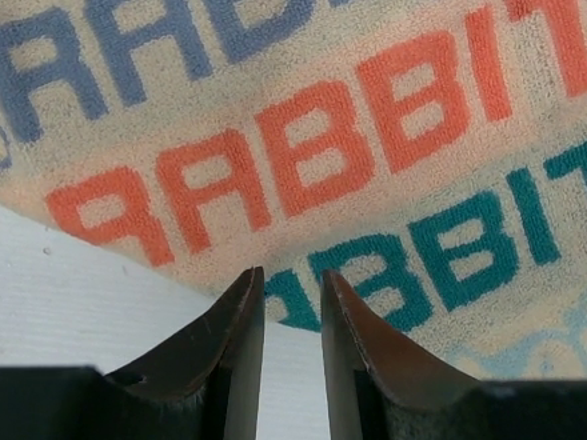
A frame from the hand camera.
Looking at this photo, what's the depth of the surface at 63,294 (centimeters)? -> 22.3 cm
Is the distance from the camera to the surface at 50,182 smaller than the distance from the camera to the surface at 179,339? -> nope
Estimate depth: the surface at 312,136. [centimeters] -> 19.6 cm
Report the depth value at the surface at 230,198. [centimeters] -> 20.6 cm
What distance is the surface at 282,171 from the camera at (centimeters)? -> 20.1 cm
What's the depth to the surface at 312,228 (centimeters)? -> 20.8 cm
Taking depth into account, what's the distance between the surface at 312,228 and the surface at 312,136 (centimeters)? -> 3.7 cm
